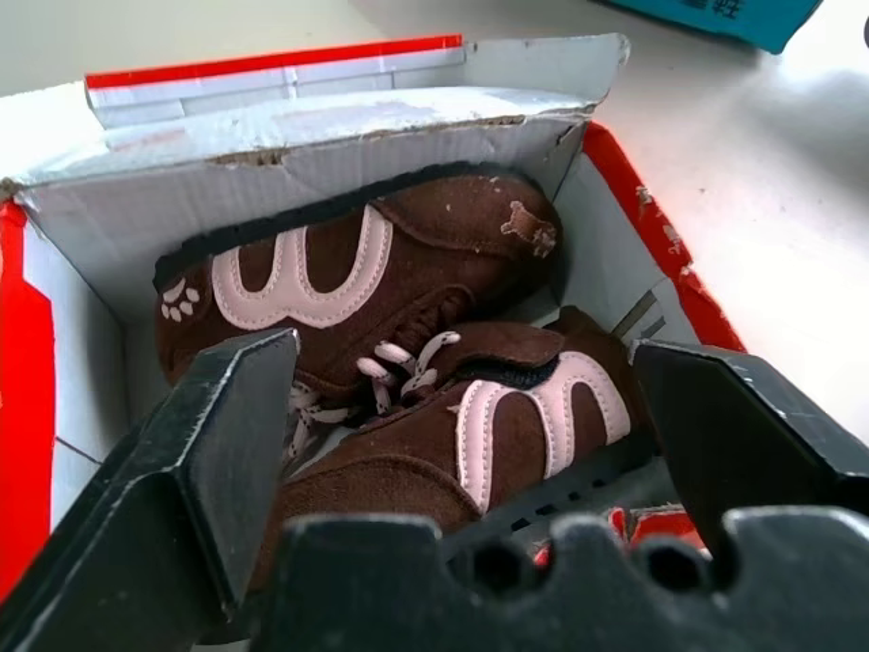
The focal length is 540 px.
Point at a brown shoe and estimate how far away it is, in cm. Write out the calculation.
Pixel: (417, 251)
Edge pixels: (309, 207), (409, 375)
Size in the image = √((409 − 309)² + (375 − 207)²) = 196 px
True size ≈ 7.0 cm
Depth = focal length × true size / size in the image = 540 × 7.0 / 196 = 19.3 cm
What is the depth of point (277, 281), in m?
0.177
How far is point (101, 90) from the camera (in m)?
0.196
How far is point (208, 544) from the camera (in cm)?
6.1
